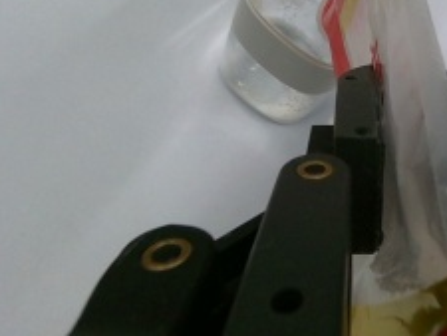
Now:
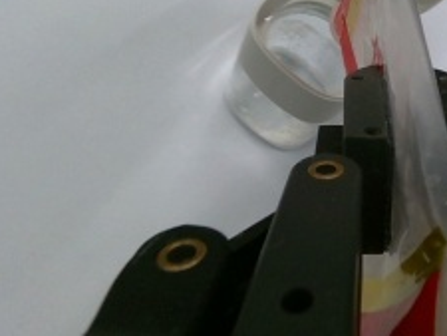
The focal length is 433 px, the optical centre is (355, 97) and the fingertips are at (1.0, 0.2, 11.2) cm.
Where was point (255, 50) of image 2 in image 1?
[250, 19]
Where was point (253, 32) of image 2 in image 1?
[247, 1]
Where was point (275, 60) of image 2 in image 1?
[271, 29]
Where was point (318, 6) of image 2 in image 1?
out of view
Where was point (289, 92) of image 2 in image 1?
[287, 63]
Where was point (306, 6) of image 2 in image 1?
out of view
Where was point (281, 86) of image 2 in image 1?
[278, 56]
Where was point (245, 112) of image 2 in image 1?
[241, 86]
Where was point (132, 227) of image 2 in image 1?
[133, 214]
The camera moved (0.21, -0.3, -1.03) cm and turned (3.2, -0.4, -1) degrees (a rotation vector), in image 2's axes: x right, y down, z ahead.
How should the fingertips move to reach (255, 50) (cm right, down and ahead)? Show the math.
Same point in image 1: (250, 19)
Lens distortion: small
Without the rotation = (250, 19) rotated by (-3.2, 0.4, 1) degrees = (255, 42)
Shift in y = 42 - 50 = -8 px, too small to triangulate
Depth by eye ≈ 22.6 cm
Right of the camera = (x - centre x) * depth / focal length = (255 - 355) * 22.6 / 433 = -5.2 cm
Down from the camera = (y - centre y) * depth / focal length = (50 - 97) * 22.6 / 433 = -2.5 cm
Offset = (right, down, depth) - fingertips = (-5.2, -2.5, 22.6) - (1.0, 0.2, 11.2) = (-6.2, -2.7, 11.4) cm
Between the fingers? no
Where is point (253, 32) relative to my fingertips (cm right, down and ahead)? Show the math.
Same point in image 1: (247, 1)
Lens distortion: small
Without the rotation = (247, 1) rotated by (-3.2, 0.4, 1) degrees = (253, 24)
Shift in y = 24 - 32 = -8 px, too small to triangulate
Depth by eye ≈ 22.2 cm
Right of the camera = (x - centre x) * depth / focal length = (253 - 355) * 22.2 / 433 = -5.2 cm
Down from the camera = (y - centre y) * depth / focal length = (32 - 97) * 22.2 / 433 = -3.3 cm
Offset = (right, down, depth) - fingertips = (-5.2, -3.3, 22.2) - (1.0, 0.2, 11.2) = (-6.2, -3.5, 11.0) cm
Between the fingers? no
